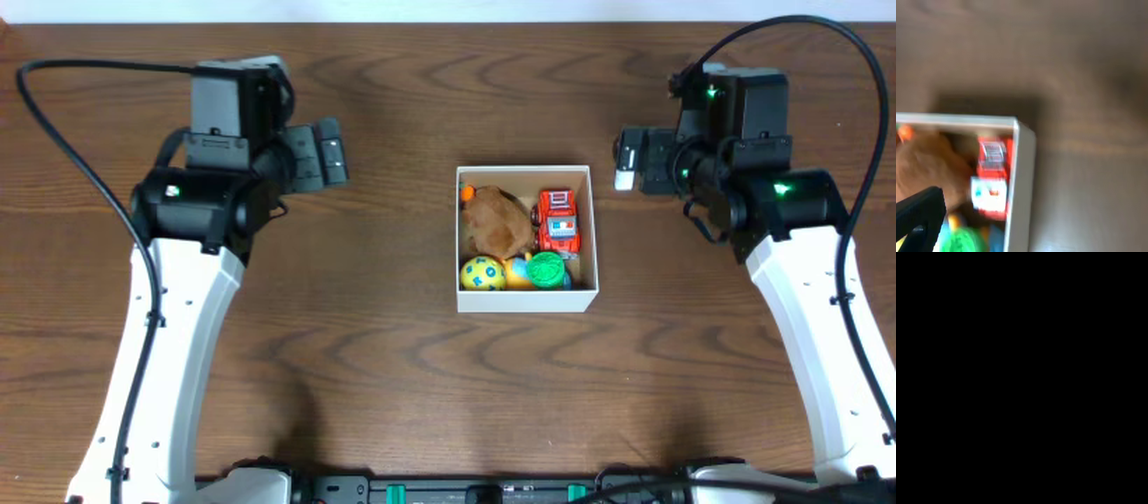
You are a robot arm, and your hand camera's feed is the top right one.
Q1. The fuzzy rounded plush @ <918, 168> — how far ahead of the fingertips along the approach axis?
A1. 0.133 m

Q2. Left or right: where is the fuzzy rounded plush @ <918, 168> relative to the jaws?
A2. Left

